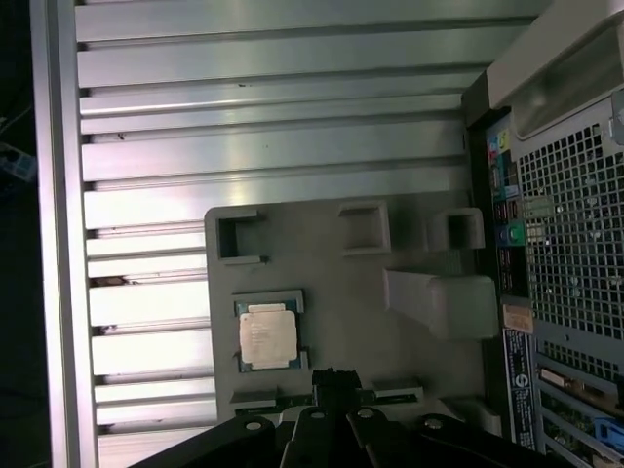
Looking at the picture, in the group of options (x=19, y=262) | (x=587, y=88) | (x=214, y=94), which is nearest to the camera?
(x=587, y=88)

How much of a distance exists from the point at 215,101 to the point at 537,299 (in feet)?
0.94

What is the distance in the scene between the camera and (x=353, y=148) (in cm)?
32.2

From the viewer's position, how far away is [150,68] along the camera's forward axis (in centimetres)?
32.2

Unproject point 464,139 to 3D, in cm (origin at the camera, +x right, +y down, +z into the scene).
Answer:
(12.7, -8.2, 32.0)

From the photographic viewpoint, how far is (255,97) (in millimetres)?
323

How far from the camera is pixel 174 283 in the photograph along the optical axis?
0.32 m

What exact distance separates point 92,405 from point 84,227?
0.474 feet

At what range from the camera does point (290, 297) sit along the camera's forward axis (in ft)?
0.98

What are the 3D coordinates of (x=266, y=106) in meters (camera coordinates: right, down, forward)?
(-0.038, -0.111, 0.323)

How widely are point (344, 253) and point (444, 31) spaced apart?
0.21m

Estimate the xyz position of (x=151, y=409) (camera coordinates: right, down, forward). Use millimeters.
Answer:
(-131, 139, 311)

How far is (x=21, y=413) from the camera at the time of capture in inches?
42.93

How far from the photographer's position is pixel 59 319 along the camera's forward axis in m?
0.31

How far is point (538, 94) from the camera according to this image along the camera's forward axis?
241 mm

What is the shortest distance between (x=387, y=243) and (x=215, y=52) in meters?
0.22

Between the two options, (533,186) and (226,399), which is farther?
(226,399)

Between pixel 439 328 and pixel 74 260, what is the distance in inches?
11.37

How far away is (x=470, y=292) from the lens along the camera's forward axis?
17.4 centimetres

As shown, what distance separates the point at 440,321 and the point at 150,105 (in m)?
0.28

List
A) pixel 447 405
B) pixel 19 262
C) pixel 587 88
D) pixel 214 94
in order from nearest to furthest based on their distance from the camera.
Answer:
pixel 587 88, pixel 447 405, pixel 214 94, pixel 19 262

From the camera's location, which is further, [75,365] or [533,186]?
[75,365]

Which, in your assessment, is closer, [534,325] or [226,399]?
[534,325]
